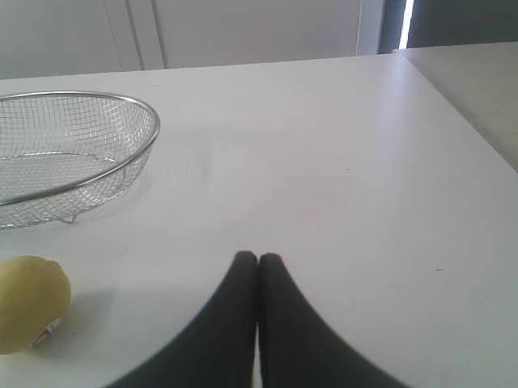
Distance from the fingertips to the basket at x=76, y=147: 43.0 cm.
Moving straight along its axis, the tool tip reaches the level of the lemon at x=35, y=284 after 12.5 cm.
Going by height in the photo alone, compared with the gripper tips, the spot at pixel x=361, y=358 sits lower.
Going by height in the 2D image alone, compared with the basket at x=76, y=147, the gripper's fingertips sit lower.
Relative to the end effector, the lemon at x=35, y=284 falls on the left.
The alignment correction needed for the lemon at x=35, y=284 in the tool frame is 14.7 cm left and 8.6 cm down.
